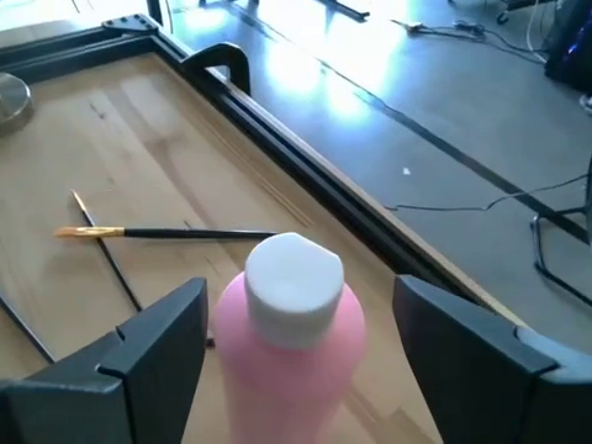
Q: Tell me if the white cap at <294, 281> would slide into a 1 centimetre opening without touching the sides.
A: No
Q: Estimate the distance between the camera and the pink squeeze bottle. In centimeters, please.
A: Approx. 10.0 centimetres
